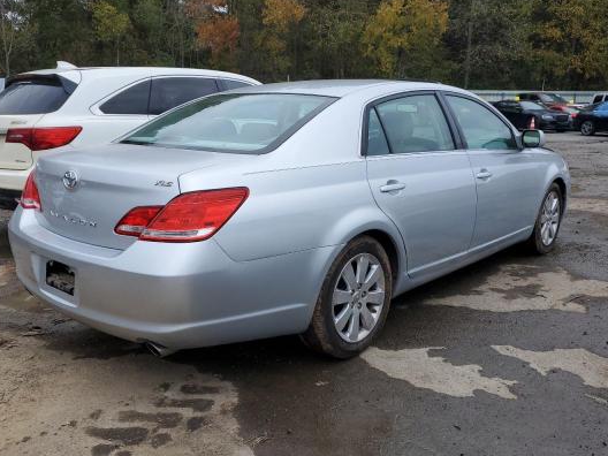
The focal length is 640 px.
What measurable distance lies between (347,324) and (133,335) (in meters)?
1.21

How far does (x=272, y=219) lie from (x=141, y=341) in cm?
84

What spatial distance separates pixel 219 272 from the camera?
9.42 ft

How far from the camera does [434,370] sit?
3.52 metres

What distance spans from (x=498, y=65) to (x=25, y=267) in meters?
46.9

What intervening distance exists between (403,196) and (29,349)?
7.82 ft

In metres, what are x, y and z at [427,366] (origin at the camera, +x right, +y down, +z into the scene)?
(0.70, 0.78, 3.56)

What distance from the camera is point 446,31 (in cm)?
4454

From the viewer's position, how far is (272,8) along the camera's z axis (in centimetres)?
4505

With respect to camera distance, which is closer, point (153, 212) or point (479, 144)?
point (153, 212)

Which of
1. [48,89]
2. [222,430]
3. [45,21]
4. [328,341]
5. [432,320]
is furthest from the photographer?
[45,21]

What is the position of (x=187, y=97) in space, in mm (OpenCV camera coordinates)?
(-1235, -1381, 6772)

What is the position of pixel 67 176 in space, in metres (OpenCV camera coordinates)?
(-1.20, -0.26, 3.27)

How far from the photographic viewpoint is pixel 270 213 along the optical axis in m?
3.03

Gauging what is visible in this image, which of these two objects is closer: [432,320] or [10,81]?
[432,320]

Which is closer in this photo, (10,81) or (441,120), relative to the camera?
(441,120)

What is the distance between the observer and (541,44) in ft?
161

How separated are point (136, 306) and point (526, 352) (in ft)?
7.47

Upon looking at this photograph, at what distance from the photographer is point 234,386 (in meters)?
3.32

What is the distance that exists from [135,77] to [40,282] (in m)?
3.44

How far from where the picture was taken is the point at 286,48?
159 ft

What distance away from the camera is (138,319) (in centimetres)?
293

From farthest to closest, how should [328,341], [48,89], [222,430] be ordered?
[48,89]
[328,341]
[222,430]
